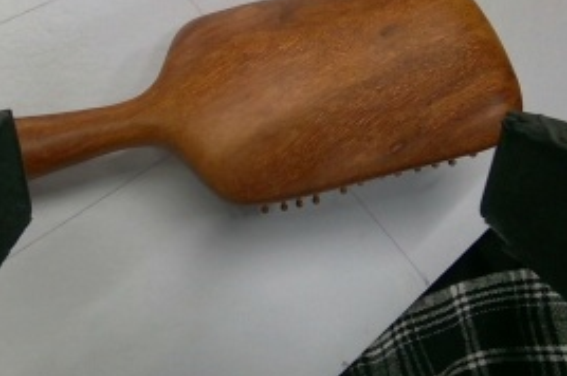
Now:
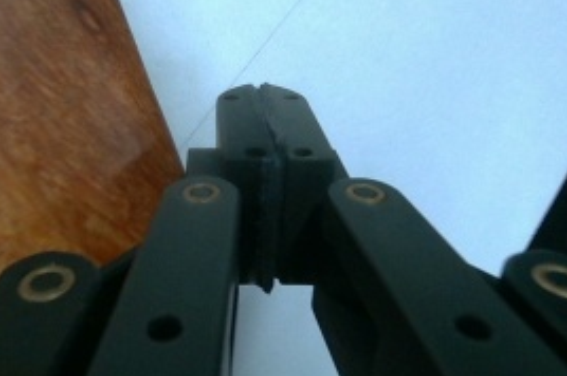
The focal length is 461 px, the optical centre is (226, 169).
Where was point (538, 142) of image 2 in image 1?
[566, 107]
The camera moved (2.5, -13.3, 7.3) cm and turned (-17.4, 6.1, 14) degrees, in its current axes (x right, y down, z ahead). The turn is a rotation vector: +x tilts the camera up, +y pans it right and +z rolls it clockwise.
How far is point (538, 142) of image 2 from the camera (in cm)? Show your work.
Match in image 1: (566, 107)
Lens distortion: small
Without the rotation = (566, 107) rotated by (17.4, -6.1, -14) degrees = (487, -117)
Disparity in y = -117 - 142 = -259 px
Pixels from centre = -117 - 169 = -286 px
Depth = (focal length * move down - pixels from centre * move ahead) / disparity = (461 * (-13.3) - (-286) * 7.3) / (-259) = (-6131.3 - (-2087.8)) / (-259) = -4043.5 / (-259) = 15.6 cm
